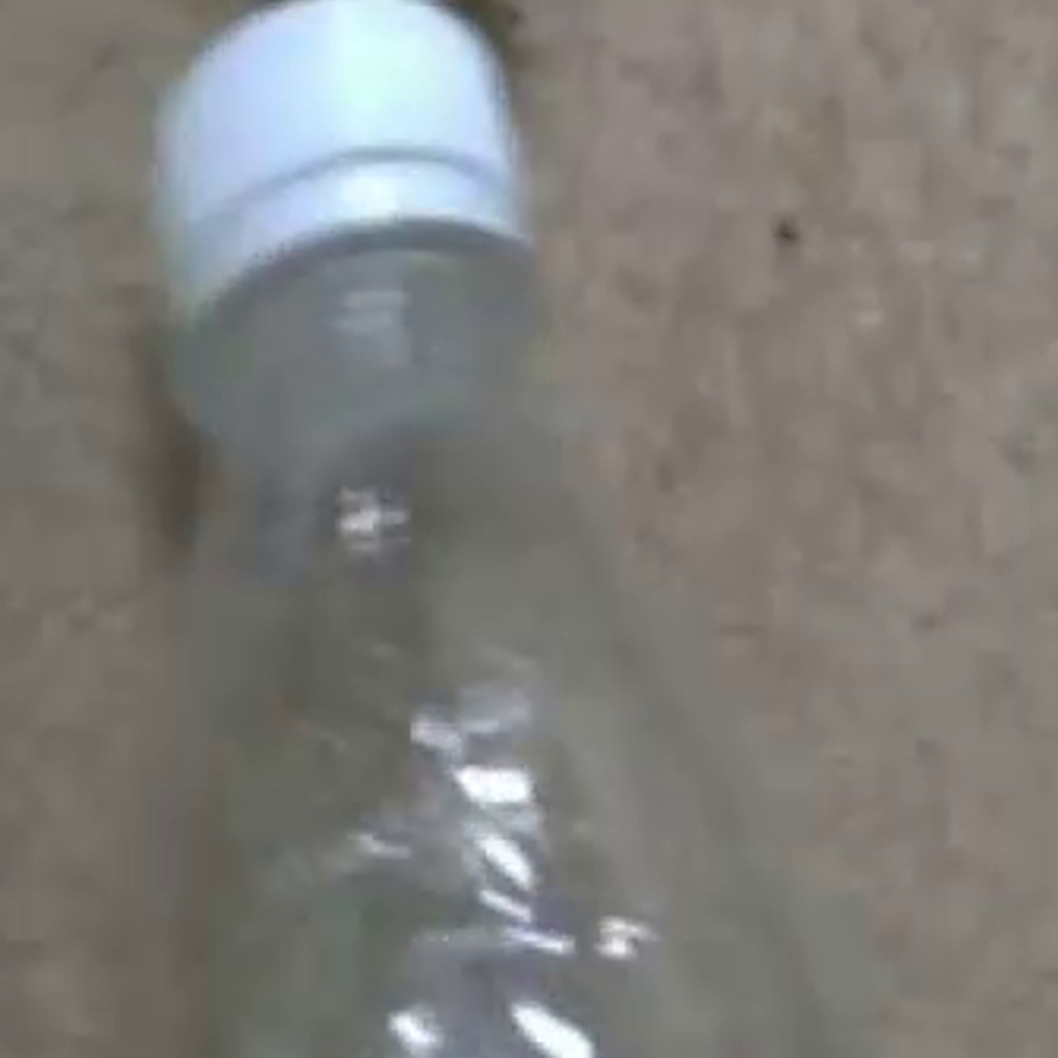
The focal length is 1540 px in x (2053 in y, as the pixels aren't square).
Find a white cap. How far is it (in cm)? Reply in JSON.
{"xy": [342, 112], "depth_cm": 14.7}
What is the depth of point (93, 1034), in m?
0.15
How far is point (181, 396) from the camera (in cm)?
15.6
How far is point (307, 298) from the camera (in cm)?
14.8
